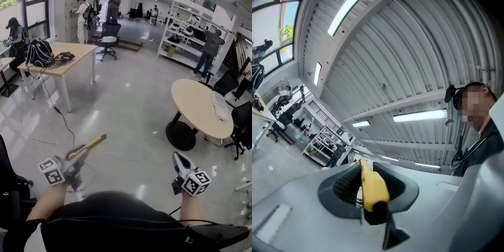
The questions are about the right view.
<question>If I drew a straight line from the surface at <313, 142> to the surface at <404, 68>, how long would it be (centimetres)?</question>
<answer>449.4 centimetres</answer>
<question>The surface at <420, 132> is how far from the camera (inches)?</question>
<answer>95.0 inches or so.</answer>
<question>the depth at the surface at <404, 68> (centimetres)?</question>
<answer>It's about 124.6 centimetres away.</answer>
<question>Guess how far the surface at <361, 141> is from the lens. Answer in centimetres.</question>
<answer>Its depth is about 496.3 centimetres.</answer>
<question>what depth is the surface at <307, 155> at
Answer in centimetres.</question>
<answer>Looks like 253.8 centimetres.</answer>
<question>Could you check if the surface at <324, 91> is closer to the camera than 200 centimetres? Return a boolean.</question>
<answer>False</answer>
